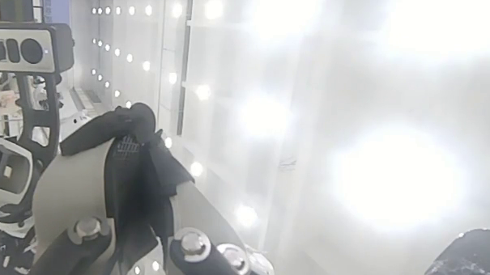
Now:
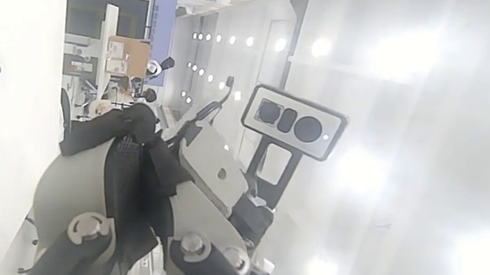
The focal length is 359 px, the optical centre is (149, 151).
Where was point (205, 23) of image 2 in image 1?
out of view
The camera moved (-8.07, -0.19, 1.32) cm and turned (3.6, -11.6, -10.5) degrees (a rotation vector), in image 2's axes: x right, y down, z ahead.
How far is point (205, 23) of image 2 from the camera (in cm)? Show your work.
Match in image 1: out of view, so can't triangulate
Depth by eye ≈ 622.4 cm
